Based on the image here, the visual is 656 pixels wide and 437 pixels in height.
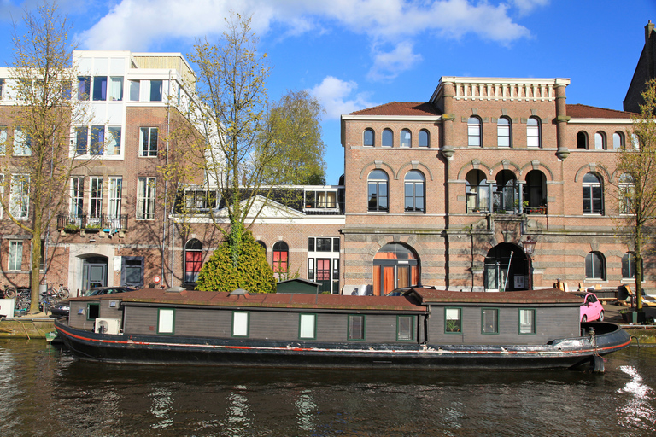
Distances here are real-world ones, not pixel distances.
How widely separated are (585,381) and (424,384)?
5.95 meters

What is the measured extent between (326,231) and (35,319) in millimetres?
16393

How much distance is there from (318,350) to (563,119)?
23.2 meters

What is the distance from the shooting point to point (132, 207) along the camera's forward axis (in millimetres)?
28406

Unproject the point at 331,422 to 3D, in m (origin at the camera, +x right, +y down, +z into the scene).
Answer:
(0.10, 5.52, 11.47)

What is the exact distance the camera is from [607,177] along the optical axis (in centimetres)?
2864

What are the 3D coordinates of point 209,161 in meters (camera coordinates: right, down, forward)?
(-8.86, -4.25, 31.83)

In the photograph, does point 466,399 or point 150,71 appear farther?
point 150,71

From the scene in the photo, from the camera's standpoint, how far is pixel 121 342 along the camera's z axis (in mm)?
15836

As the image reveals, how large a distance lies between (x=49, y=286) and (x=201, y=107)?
16199mm

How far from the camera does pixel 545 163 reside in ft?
93.4

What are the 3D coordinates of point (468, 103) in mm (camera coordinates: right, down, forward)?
(9455, -7731, 28594)

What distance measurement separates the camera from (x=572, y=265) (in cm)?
2802

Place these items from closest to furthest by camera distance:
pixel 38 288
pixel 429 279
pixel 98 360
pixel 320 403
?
pixel 320 403, pixel 98 360, pixel 38 288, pixel 429 279

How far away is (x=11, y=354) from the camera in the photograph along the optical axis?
17312 millimetres

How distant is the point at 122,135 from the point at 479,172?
24640 mm

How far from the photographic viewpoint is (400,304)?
647 inches

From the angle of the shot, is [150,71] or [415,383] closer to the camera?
[415,383]

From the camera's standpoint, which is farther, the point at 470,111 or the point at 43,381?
the point at 470,111

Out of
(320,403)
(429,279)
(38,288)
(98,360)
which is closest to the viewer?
(320,403)

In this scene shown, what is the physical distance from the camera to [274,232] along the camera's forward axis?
91.6ft

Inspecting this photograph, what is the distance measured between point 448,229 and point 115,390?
20962 millimetres

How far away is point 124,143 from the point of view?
28.5 metres
